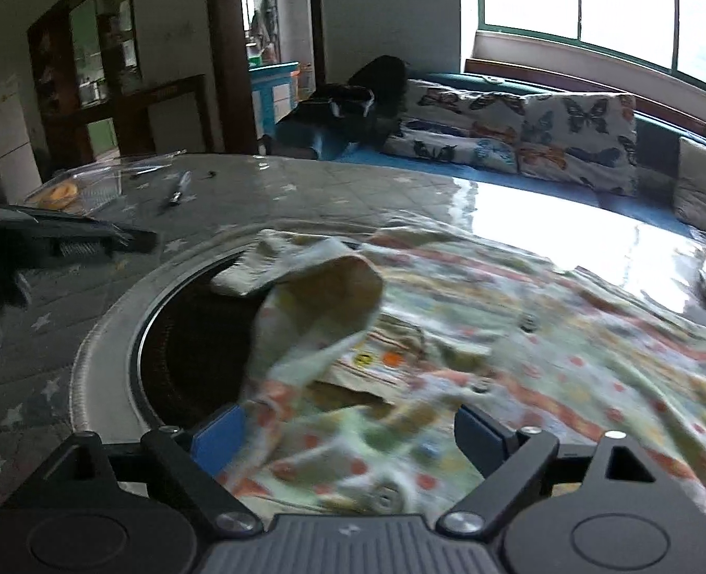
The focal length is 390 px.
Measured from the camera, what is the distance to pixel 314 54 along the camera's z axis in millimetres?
1984

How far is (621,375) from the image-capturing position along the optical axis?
20.7cm

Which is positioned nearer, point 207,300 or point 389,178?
point 207,300

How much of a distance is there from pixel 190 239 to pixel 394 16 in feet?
6.357

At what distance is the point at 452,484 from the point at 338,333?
11.8 centimetres

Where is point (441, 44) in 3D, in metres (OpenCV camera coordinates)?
(0.454, -1.264, 1.689)

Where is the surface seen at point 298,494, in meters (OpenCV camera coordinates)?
(-0.025, 0.093, 0.156)

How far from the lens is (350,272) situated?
25.5 centimetres

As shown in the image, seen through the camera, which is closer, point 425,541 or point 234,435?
point 425,541

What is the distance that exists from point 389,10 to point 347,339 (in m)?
2.086

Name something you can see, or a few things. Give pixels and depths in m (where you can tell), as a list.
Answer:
- round inset (182, 350): 0.256 m
- patterned garment (506, 330): 0.250 m
- sofa (662, 142)
- table (62, 350): 0.248 m

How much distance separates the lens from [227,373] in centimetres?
23.8

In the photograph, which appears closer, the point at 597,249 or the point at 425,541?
the point at 425,541

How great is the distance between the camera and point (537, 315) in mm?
262

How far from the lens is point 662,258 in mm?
338

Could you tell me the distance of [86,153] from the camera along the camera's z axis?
3.195m

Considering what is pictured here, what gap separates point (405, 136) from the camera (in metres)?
1.642

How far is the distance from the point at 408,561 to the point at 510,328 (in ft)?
0.753
